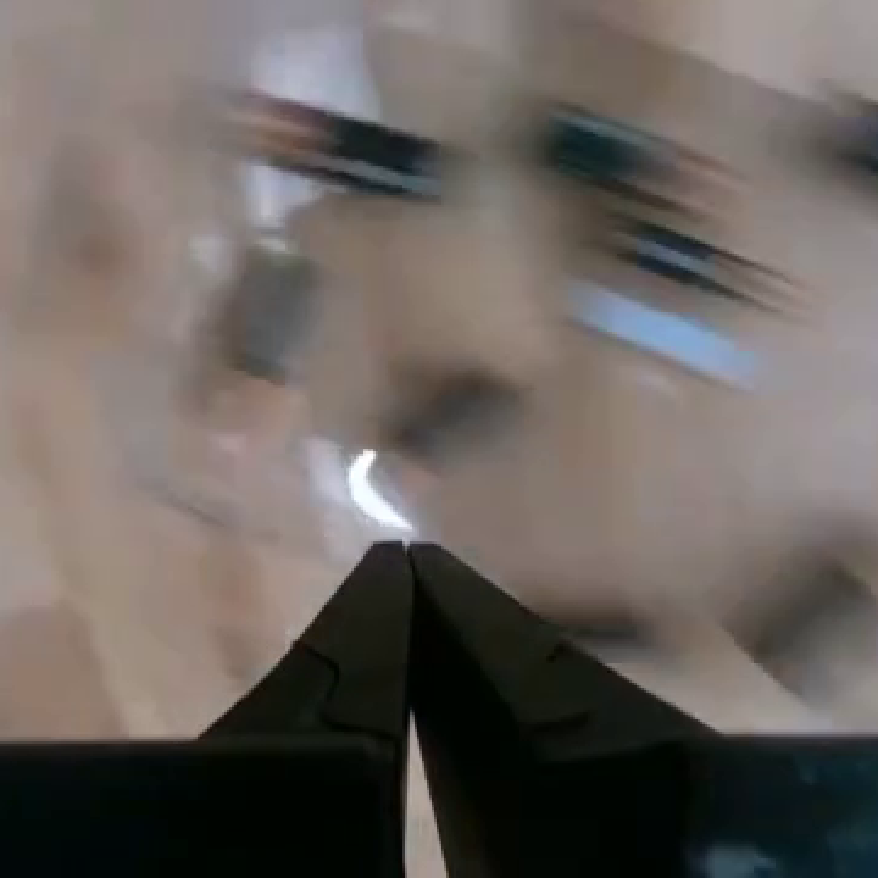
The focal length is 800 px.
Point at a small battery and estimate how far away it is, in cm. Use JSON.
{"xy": [364, 157], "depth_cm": 18.3}
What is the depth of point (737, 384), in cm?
19.1
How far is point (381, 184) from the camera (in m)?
0.184
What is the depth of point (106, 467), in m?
0.202
